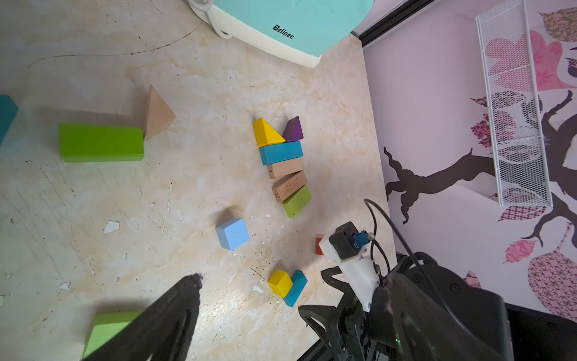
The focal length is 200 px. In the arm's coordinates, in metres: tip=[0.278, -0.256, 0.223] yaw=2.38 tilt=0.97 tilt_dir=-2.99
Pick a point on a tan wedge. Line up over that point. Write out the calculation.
Tan wedge: at (157, 113)
Spot straight below the gripper: (176, 249)
Gap right in the picture ≈ -0.045 m
Gap up in the picture ≈ 0.143 m
Picture right, in the arm's axes = (cos(yaw), sin(yaw)) = (cos(2.38), sin(2.38)) = (-0.724, 0.690)
Picture up, in the arm's axes = (-sin(yaw), cos(yaw)) = (-0.690, -0.724)
Move = gap right × picture right + gap up × picture up = -0.045 × (-0.724, 0.690) + 0.143 × (-0.690, -0.724) = (-0.066, -0.135) m
Target = tip + move = (0.278, -0.256) + (-0.066, -0.135) = (0.212, -0.391) m
Length of the move = √((-0.066)² + (-0.135)²) = 0.150 m
Already lined up (within 0.02 m)? 0.150 ≥ 0.02, so no
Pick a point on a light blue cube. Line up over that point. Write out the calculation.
Light blue cube: at (233, 233)
Spot straight below the gripper: (176, 249)
Gap right in the picture ≈ 0.058 m
Gap up in the picture ≈ 0.018 m
Picture right, in the arm's axes = (cos(yaw), sin(yaw)) = (cos(2.38), sin(2.38)) = (-0.724, 0.690)
Picture up, in the arm's axes = (-sin(yaw), cos(yaw)) = (-0.690, -0.724)
Move = gap right × picture right + gap up × picture up = 0.058 × (-0.724, 0.690) + 0.018 × (-0.690, -0.724) = (-0.054, 0.027) m
Target = tip + move = (0.278, -0.256) + (-0.054, 0.027) = (0.224, -0.229) m
Length of the move = √((-0.054)² + 0.027²) = 0.060 m
Already lined up (within 0.02 m)? 0.060 ≥ 0.02, so no
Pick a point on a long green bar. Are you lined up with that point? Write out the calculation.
Long green bar: at (101, 142)
Spot straight below the gripper: (176, 249)
Gap right in the picture ≈ -0.085 m
Gap up in the picture ≈ 0.100 m
Picture right, in the arm's axes = (cos(yaw), sin(yaw)) = (cos(2.38), sin(2.38)) = (-0.724, 0.690)
Picture up, in the arm's axes = (-sin(yaw), cos(yaw)) = (-0.690, -0.724)
Move = gap right × picture right + gap up × picture up = -0.085 × (-0.724, 0.690) + 0.100 × (-0.690, -0.724) = (-0.007, -0.131) m
Target = tip + move = (0.278, -0.256) + (-0.007, -0.131) = (0.271, -0.387) m
Length of the move = √((-0.007)² + (-0.131)²) = 0.131 m
Lined up (within 0.02 m)? 0.131 ≥ 0.02, so no
